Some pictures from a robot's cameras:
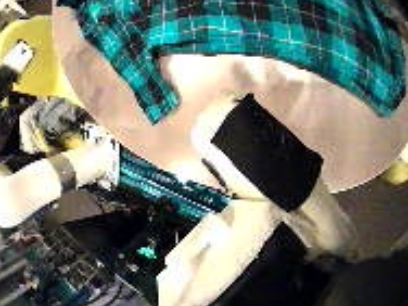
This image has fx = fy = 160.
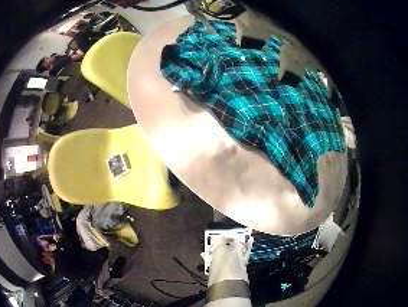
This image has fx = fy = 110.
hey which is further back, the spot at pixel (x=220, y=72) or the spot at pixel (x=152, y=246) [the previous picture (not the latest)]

the spot at pixel (x=152, y=246)

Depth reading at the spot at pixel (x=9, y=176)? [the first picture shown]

approx. 152 mm

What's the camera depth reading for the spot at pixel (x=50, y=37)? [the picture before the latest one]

approx. 503 mm

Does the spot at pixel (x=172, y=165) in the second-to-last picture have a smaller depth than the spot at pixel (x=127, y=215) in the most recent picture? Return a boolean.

true

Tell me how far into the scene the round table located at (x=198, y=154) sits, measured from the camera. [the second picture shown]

approx. 205 mm

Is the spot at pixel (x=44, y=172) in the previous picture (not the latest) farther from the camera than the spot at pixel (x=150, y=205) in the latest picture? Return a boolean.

false

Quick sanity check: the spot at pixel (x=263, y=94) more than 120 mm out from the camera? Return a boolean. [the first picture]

true

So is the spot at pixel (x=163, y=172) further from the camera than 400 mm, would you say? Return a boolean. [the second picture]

true

